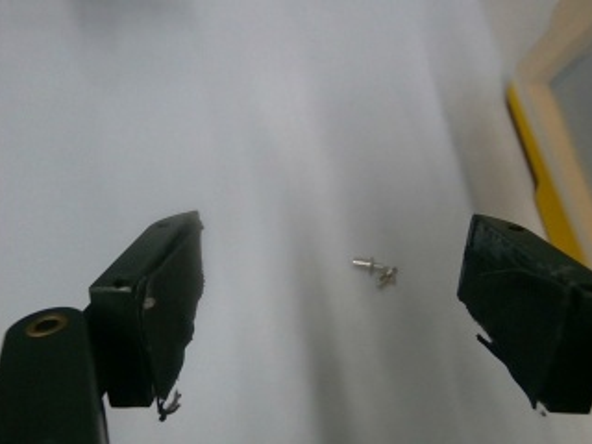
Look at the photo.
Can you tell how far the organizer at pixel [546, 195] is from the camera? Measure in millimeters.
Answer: around 232 mm
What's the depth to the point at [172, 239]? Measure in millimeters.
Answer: around 87 mm
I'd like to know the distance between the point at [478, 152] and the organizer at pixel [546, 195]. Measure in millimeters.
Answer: around 46 mm
